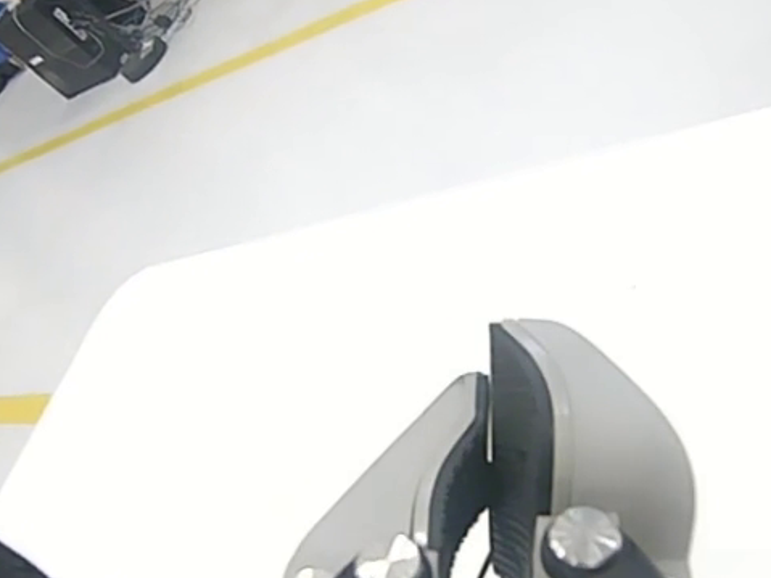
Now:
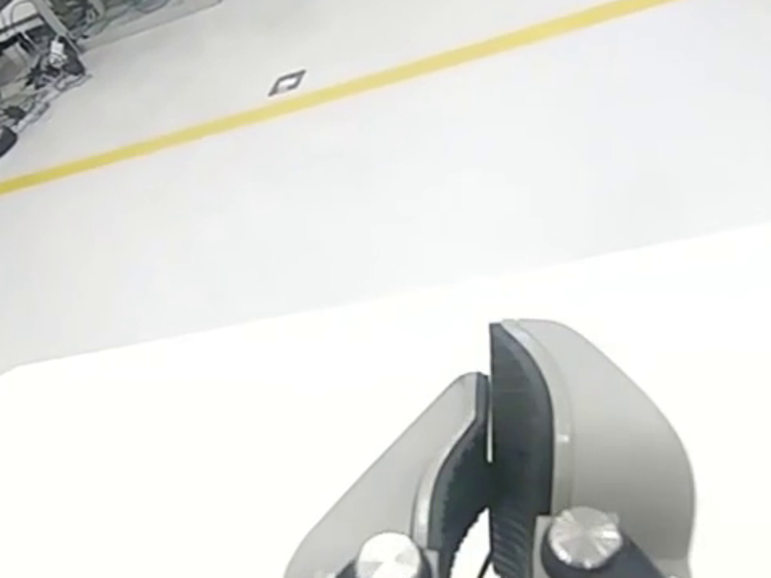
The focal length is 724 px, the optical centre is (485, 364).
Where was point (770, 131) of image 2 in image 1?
out of view
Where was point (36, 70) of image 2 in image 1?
out of view
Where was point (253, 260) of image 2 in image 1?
[374, 154]
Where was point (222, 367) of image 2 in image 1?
[293, 265]
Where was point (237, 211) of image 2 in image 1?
[359, 106]
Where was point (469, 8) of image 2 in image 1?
out of view
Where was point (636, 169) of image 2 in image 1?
[762, 32]
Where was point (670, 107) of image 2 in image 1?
out of view
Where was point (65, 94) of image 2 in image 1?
out of view
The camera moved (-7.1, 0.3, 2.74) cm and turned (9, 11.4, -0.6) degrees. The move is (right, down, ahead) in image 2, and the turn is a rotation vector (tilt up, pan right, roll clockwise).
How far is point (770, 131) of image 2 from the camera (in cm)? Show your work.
Match in image 1: out of view, so can't triangulate
Depth ~ 141.8 cm
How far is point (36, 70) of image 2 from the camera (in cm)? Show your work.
Match in image 1: out of view, so can't triangulate
Depth ~ 335.3 cm
